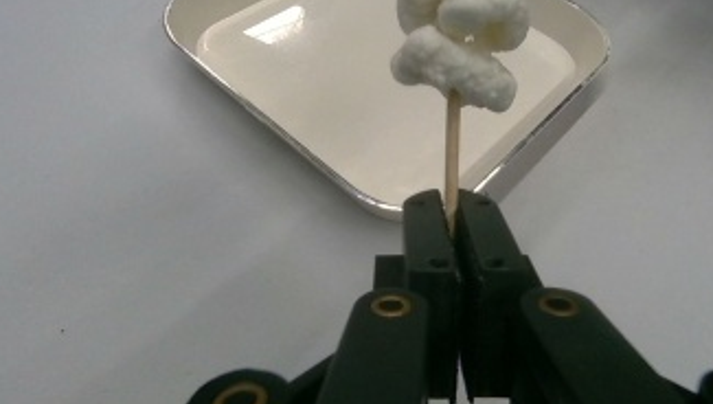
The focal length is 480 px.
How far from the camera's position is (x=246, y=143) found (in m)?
0.185

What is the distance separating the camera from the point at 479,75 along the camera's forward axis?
0.260 ft

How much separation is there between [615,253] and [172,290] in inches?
5.94

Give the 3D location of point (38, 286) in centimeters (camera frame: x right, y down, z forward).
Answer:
(-9.5, 2.6, 15.1)

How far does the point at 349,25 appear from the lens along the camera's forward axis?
224 millimetres

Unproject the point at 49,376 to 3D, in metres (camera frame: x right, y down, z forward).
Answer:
(-0.084, 0.048, 0.137)

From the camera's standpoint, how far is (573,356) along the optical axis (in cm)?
5.6

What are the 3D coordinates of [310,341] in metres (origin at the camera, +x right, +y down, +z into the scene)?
(-0.013, 0.042, 0.144)

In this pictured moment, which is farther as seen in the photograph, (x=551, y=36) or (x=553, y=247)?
(x=551, y=36)

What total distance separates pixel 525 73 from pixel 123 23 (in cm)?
18.1

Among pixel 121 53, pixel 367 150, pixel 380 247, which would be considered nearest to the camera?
pixel 380 247

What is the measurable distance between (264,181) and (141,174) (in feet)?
0.141

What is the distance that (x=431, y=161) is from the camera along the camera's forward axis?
0.597 feet

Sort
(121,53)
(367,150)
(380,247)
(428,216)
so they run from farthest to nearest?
(121,53)
(367,150)
(380,247)
(428,216)

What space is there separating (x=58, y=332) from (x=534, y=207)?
15.9 centimetres

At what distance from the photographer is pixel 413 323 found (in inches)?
2.58

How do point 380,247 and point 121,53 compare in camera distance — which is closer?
point 380,247

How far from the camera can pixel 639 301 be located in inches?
6.08

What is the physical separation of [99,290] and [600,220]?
0.172 metres

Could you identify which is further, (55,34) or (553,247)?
(55,34)

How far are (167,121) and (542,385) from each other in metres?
0.170

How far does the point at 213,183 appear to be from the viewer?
0.571ft

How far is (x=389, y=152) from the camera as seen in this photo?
0.183 meters
